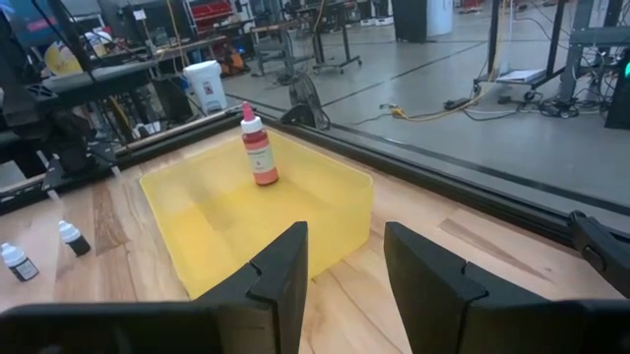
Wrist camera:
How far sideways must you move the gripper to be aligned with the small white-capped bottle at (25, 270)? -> Left: 13.9 inches
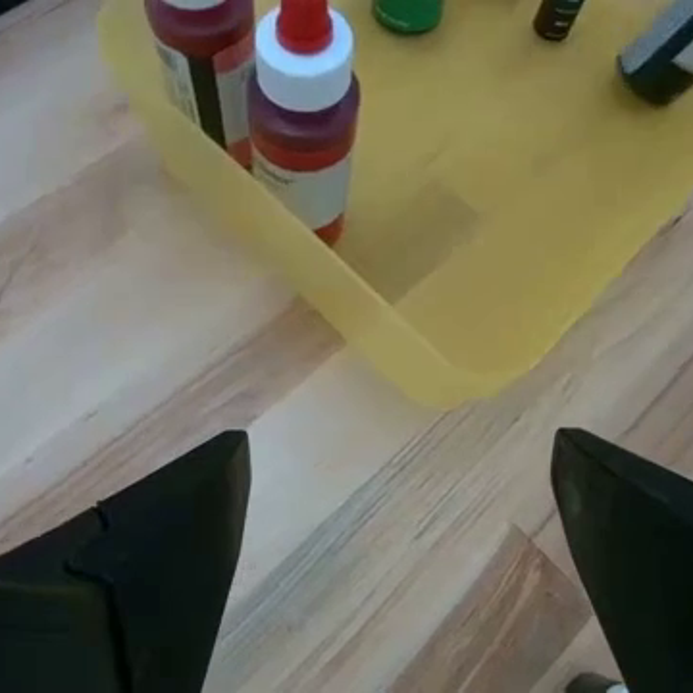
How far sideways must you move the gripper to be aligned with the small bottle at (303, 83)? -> Left: 0.9 inches
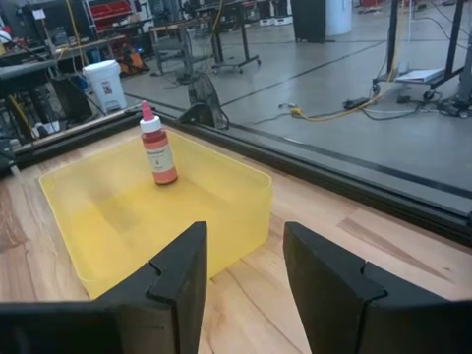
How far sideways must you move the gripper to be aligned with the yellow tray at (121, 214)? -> Left: 5.3 inches
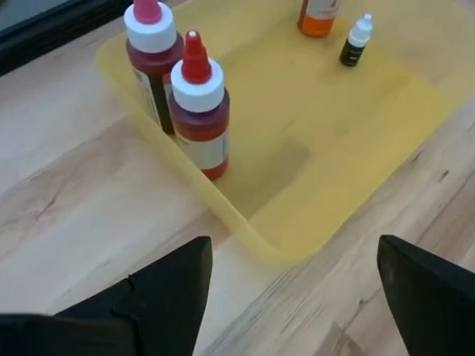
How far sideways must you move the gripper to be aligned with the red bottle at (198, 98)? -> Left: 1.7 inches
